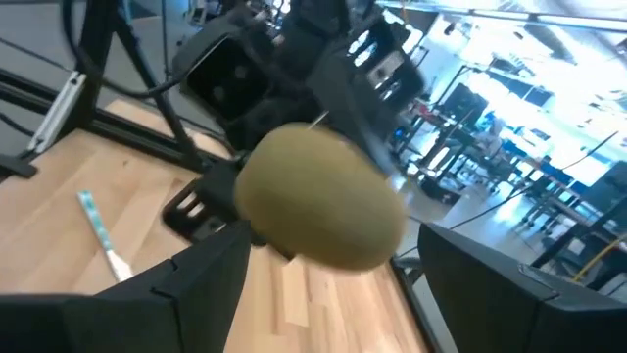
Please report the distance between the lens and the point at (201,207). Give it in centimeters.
19.3 centimetres

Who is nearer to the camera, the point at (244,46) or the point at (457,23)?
The point at (244,46)

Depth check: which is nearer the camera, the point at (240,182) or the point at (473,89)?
The point at (240,182)

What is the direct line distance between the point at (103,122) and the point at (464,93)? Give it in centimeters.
470.3 centimetres

